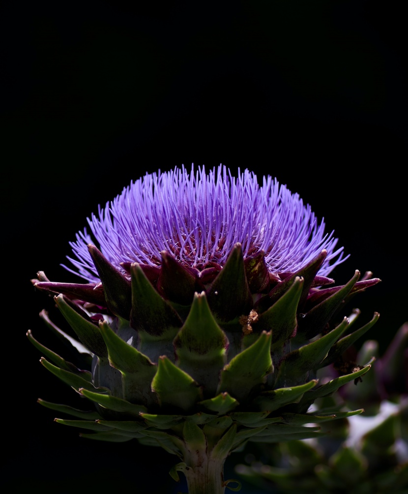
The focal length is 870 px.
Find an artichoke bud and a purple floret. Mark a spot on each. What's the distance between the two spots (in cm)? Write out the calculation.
Artichoke bud: pixel (202, 318), depth ~ 29.3 cm
Purple floret: pixel (205, 224), depth ~ 32.1 cm
Difference across the image ~ 3.2 cm
Depth difference = 32.1 - 29.3 = 2.8 cm
Straight-line distance = sqrt(difference across the image**2 + depth difference**2) = sqrt(3.2**2 + 2.8**2) = 4.3 cm
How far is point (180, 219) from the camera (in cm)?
32.3
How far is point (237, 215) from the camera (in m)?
0.32
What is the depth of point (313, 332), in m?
0.32
